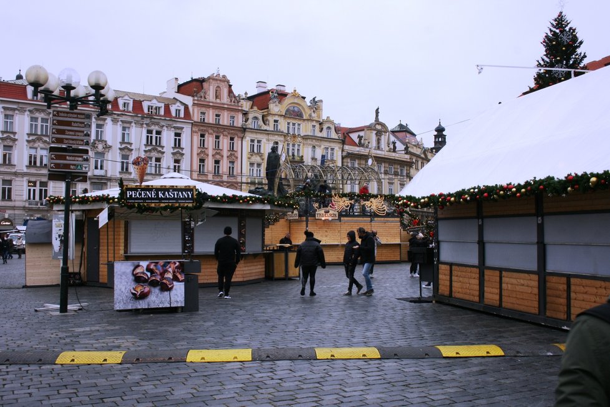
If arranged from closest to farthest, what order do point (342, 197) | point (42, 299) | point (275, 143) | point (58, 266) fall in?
point (42, 299) < point (58, 266) < point (342, 197) < point (275, 143)

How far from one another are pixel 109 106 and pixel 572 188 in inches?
2244

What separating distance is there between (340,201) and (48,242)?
15.0m

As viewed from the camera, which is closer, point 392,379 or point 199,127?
point 392,379

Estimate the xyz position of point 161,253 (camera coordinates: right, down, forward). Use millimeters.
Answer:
(-4352, 1508, 17688)

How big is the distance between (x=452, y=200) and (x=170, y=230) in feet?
30.4

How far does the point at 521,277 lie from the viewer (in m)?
11.4

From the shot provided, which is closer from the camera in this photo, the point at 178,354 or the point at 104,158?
the point at 178,354

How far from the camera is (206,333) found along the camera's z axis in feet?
32.3

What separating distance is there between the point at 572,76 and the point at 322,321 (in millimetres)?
8735

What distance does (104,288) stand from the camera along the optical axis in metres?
18.2

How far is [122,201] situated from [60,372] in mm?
8523

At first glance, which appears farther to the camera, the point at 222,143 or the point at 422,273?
the point at 222,143

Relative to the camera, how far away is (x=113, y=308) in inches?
518

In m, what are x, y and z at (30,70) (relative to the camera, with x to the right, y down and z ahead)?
(-5.77, -2.79, 12.23)

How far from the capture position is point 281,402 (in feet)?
19.8

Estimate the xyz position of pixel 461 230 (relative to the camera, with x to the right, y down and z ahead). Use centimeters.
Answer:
(360, 61, 1341)

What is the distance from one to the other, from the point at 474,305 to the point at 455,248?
1.50 m

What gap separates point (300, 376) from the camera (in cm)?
711

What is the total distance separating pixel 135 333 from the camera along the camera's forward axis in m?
9.89

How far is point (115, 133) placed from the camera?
59031 mm

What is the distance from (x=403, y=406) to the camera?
5.89m

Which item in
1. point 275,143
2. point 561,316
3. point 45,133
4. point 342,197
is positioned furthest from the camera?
point 45,133
